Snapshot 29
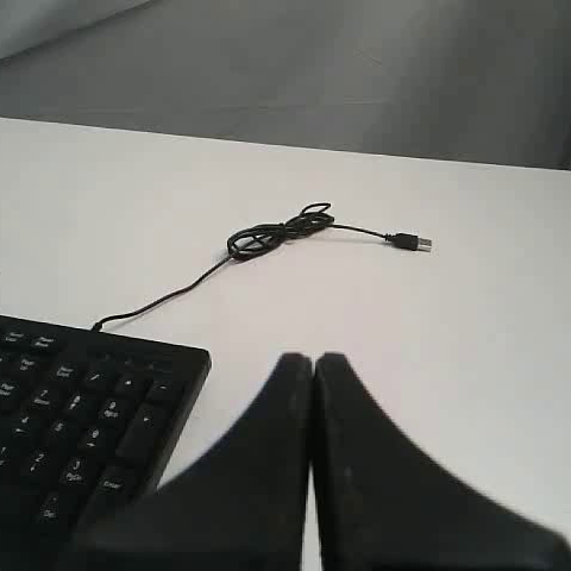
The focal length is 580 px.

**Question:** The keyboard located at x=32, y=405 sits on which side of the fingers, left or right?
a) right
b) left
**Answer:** b

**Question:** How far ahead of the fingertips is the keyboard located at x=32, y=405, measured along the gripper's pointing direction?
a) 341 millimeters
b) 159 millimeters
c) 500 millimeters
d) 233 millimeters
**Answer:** b

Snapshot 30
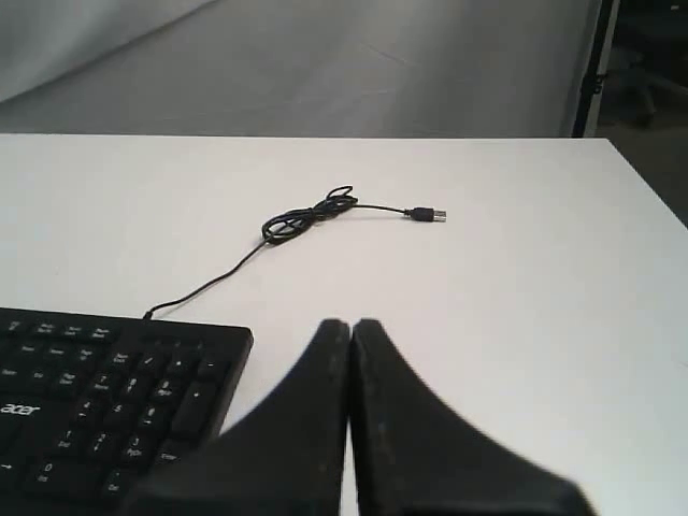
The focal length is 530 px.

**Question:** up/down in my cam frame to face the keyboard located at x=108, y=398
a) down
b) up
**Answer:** a

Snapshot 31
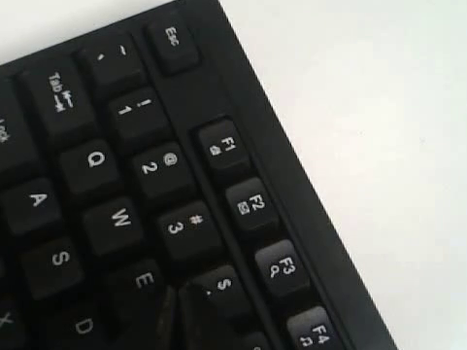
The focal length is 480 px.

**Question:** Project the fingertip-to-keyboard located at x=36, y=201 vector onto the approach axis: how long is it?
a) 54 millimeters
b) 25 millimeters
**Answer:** b

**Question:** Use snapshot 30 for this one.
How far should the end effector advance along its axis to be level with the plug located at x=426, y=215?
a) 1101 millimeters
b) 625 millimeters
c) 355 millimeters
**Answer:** c

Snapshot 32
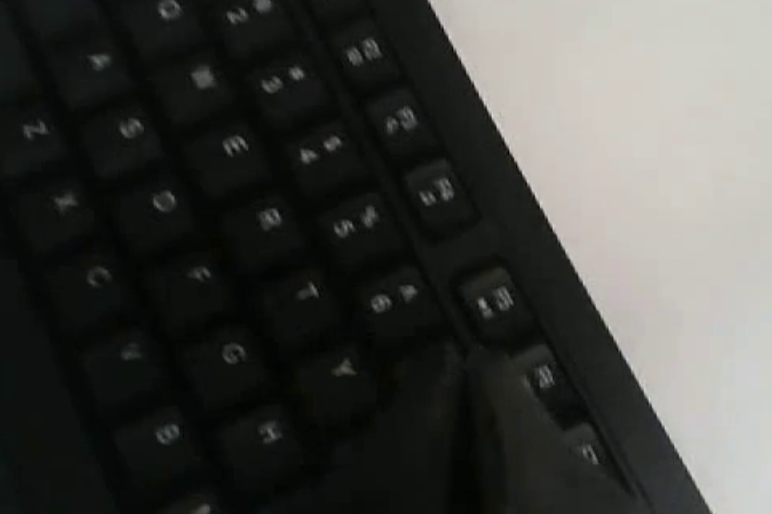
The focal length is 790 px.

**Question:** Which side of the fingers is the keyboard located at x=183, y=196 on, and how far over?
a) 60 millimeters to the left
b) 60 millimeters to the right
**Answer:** a

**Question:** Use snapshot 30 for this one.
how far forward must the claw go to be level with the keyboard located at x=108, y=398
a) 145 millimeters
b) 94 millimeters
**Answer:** a

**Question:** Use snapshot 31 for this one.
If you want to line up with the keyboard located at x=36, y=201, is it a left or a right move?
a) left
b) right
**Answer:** a

